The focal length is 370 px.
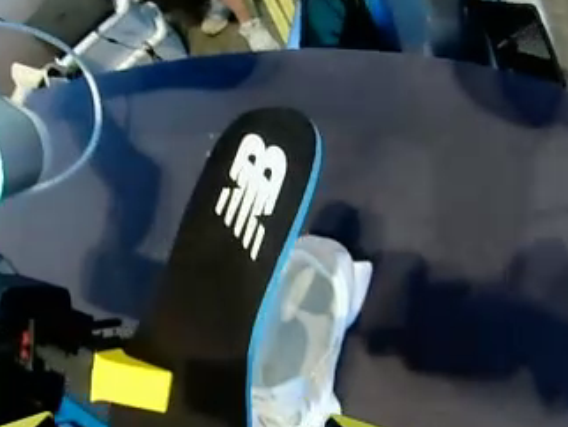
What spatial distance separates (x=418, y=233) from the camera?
40.5 cm

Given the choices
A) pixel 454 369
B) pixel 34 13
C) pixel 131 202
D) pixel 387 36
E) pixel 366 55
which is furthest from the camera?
pixel 34 13

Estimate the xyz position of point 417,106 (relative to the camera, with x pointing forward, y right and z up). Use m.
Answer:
(0.432, 0.169, 0.135)

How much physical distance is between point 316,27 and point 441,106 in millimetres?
753

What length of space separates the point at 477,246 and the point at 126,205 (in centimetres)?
51.1

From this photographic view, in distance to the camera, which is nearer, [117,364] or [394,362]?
[117,364]

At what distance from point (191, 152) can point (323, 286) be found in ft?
0.967

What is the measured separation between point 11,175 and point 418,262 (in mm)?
435

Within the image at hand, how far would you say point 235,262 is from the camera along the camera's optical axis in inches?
6.55

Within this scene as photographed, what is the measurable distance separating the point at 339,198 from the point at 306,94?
0.152 m

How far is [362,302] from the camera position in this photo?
0.411 meters

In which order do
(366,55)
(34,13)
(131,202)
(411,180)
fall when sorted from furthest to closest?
1. (34,13)
2. (131,202)
3. (366,55)
4. (411,180)

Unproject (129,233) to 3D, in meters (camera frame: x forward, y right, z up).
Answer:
(0.556, -0.243, -0.029)

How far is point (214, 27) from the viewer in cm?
158.0

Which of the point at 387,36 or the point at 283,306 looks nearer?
the point at 283,306

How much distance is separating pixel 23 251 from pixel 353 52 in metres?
0.751

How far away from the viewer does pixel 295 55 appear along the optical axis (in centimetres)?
50.8

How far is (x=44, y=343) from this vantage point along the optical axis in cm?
17.3

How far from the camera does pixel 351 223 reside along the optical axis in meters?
0.435

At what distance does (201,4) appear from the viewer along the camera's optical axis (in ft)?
5.503

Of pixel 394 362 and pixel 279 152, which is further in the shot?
pixel 394 362

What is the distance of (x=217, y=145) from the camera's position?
0.192m

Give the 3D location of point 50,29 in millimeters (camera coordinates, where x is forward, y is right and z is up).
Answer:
(1152, -854, 793)
